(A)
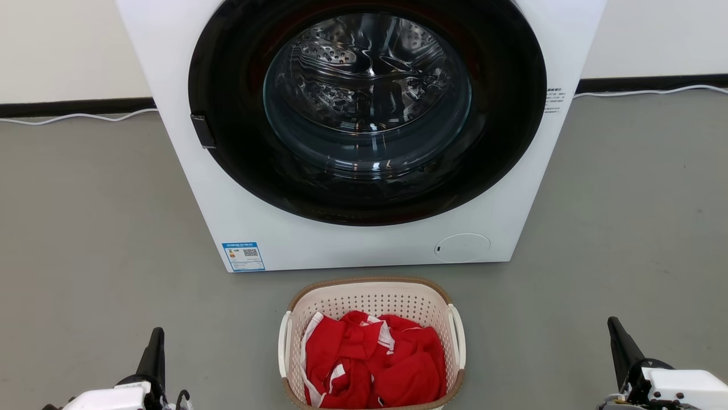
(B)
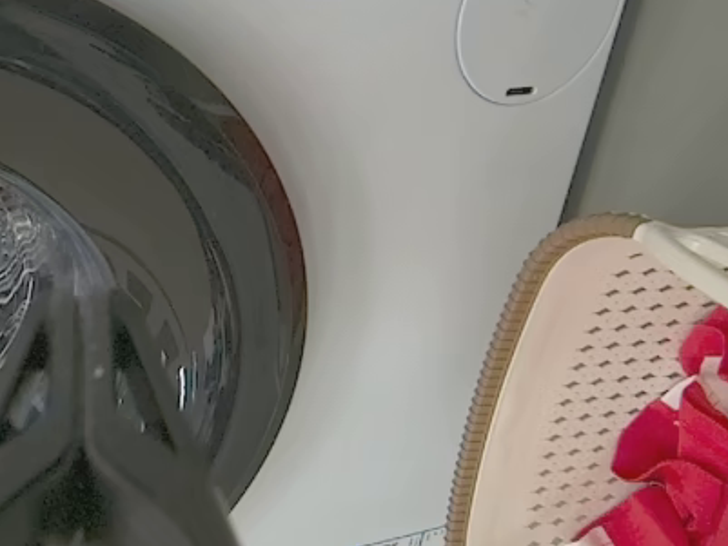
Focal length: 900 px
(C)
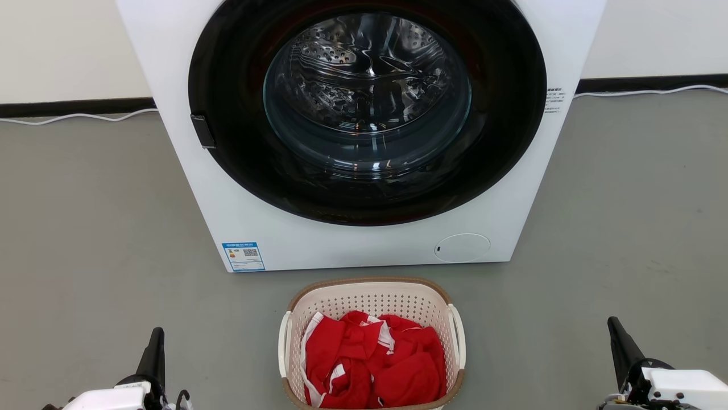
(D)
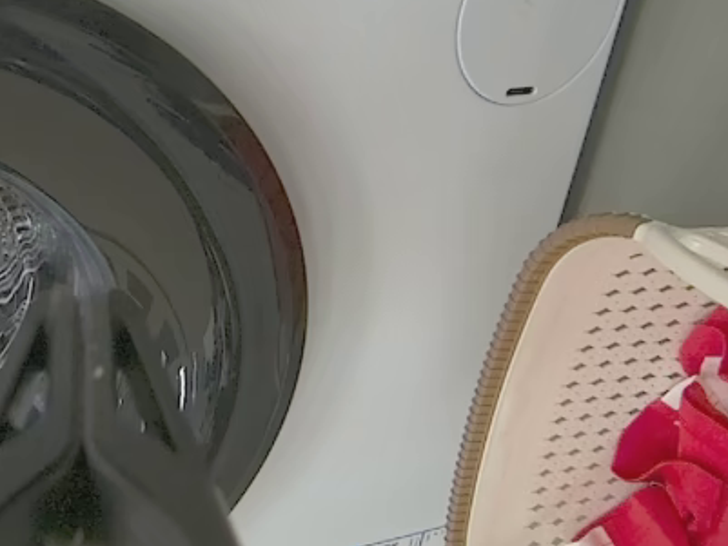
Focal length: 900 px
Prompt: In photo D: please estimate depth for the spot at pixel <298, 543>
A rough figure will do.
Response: 67 cm.

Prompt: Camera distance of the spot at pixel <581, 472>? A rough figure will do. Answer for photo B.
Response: 57 cm.

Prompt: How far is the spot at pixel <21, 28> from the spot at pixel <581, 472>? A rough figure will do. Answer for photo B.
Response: 39 cm.

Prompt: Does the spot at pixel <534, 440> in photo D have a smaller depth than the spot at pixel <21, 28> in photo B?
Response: No.

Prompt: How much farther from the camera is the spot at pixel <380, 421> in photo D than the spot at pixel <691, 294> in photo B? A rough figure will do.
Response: 12 cm.

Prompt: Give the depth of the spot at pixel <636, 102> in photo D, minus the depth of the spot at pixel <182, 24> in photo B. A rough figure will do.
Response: 16 cm.

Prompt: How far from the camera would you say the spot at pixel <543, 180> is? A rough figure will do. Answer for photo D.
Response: 59 cm.

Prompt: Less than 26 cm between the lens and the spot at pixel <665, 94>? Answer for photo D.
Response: No.

